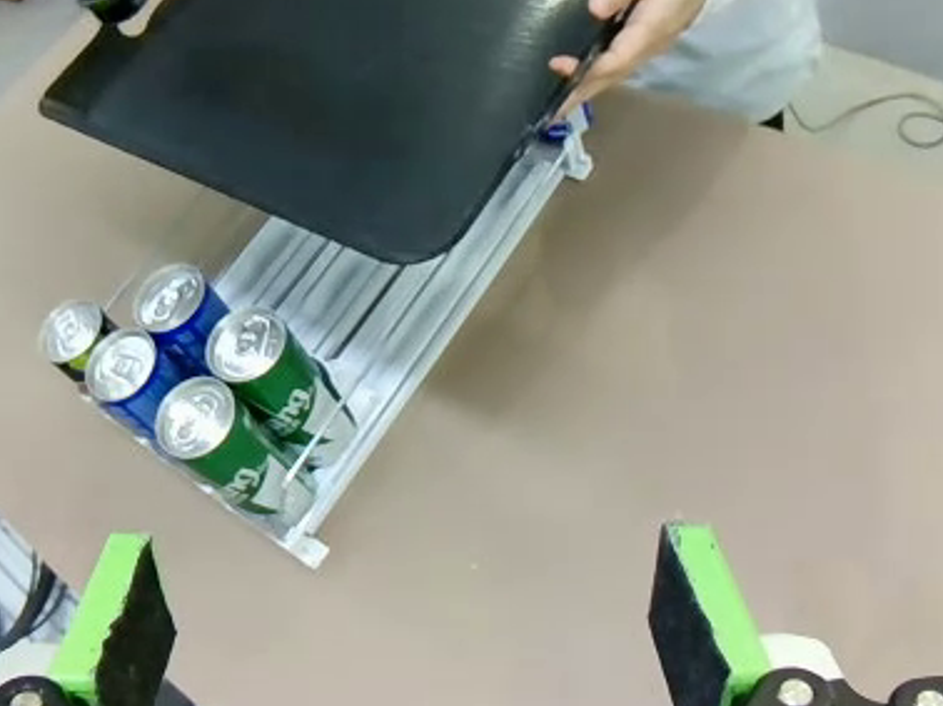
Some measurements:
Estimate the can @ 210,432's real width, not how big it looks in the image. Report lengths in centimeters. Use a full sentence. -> The estimated width of the can @ 210,432 is 4.4 cm.
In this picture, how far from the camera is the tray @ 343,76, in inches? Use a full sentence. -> The tray @ 343,76 lies at roughly 23.9 in from the camera.
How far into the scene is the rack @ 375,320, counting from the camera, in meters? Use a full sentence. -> The rack @ 375,320 sits 0.678 m from the camera.
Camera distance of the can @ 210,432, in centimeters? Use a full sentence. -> The camera is separated from the can @ 210,432 by 49.6 cm.
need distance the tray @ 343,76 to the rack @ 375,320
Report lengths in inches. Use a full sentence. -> The distance from the tray @ 343,76 to the rack @ 375,320 is 7.3 in.
